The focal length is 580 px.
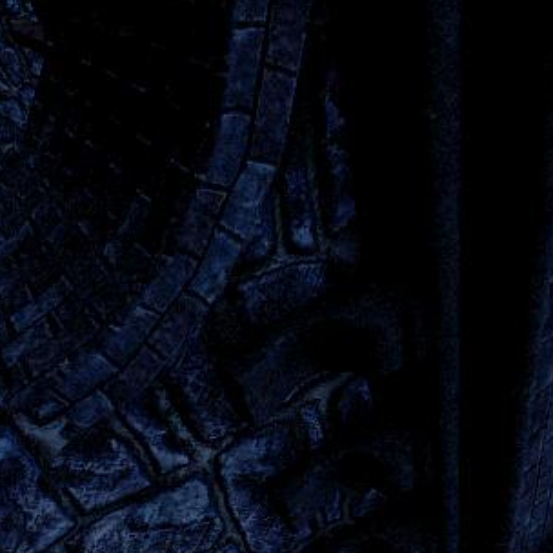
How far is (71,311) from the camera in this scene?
7.57 feet

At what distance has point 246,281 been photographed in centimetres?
247

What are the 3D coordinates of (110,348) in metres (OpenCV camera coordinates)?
(-0.63, 0.27, 2.10)

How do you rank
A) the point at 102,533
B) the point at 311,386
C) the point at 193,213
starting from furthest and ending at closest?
1. the point at 311,386
2. the point at 102,533
3. the point at 193,213

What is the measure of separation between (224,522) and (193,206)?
6.32ft

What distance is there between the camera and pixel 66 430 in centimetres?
214

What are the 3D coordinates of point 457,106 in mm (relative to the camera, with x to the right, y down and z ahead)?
(557, -528, 2131)

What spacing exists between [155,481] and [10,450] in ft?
2.91

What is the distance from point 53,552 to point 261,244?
5.65ft

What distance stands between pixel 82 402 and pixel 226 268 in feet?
2.52

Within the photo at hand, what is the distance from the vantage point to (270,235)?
2439 mm

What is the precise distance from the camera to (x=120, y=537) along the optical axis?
2.69 m

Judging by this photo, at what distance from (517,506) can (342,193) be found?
2472 mm

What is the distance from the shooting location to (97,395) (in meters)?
2.17

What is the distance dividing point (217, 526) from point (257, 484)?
0.33 meters

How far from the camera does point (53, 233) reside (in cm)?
274

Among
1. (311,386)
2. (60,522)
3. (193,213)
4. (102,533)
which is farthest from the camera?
(311,386)

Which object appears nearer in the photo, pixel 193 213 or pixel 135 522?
pixel 193 213

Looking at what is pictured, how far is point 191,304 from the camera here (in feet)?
7.35

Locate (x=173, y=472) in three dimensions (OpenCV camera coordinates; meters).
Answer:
(-0.51, 0.96, 2.70)

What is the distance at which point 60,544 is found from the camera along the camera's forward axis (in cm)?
248

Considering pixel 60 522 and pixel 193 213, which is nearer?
pixel 193 213

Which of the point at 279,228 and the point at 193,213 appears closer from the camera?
the point at 193,213
